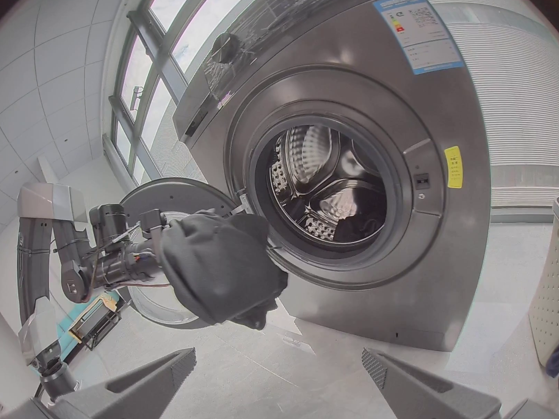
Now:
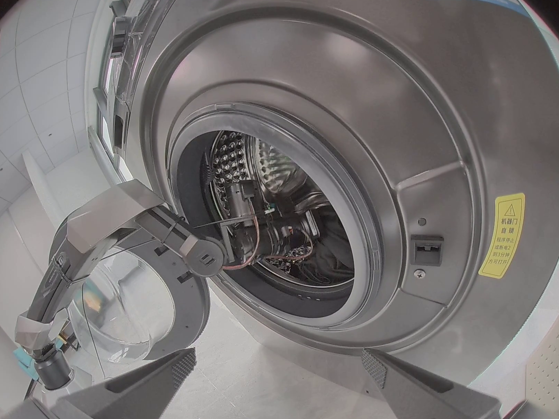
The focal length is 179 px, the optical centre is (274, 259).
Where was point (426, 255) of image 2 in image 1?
[422, 184]
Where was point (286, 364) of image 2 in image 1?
[319, 331]
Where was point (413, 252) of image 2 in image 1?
[416, 184]
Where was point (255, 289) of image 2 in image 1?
[304, 248]
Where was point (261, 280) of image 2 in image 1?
[308, 245]
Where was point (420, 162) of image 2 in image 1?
[412, 141]
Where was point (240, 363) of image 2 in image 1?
[275, 336]
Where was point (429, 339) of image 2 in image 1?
[437, 244]
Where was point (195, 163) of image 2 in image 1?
[270, 148]
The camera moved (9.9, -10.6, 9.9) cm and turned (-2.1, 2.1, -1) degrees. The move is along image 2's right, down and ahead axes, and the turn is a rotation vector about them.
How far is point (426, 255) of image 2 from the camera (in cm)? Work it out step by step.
In image 1: (422, 184)
Lens distortion: too large to triangulate
Estimated depth ≈ 9.8 cm
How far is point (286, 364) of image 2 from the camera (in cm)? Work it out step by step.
In image 1: (319, 331)
Lens distortion: too large to triangulate
Estimated depth ≈ 53.8 cm
